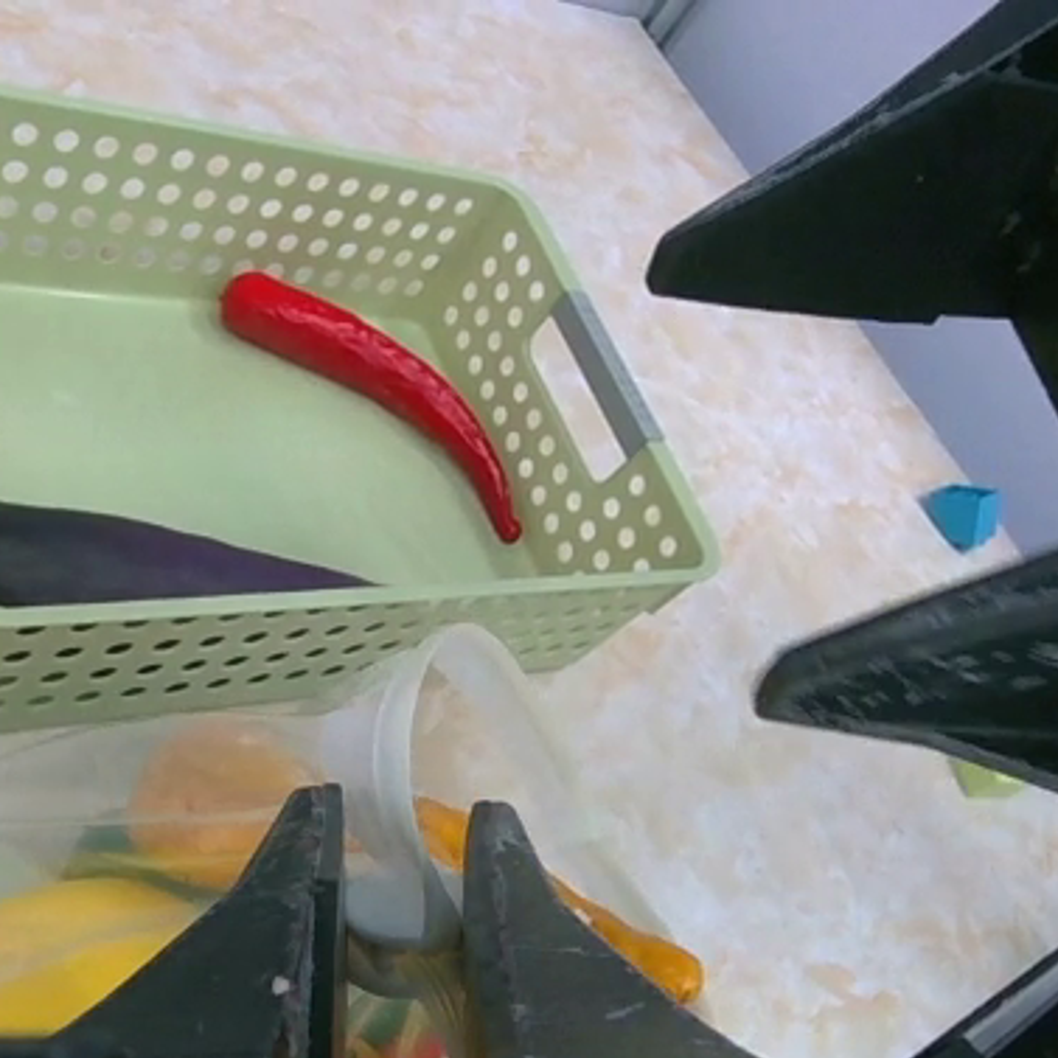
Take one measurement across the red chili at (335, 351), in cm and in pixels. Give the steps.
Real span ≈ 14.3 cm
Edge pixels: (237, 276), (506, 482)
Apparent span = √((506 - 237)² + (482 - 276)²) = 339 px
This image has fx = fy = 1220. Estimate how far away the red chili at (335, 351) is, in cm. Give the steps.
Distance = focal length × real span / apparent span = 1220 × 14.3 / 339 = 51.5 cm
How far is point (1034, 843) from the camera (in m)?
0.623
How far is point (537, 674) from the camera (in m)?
0.507
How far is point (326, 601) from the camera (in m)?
0.358
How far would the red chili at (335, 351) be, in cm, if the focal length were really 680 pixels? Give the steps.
Distance = focal length × real span / apparent span = 680 × 14.3 / 339 = 28.7 cm
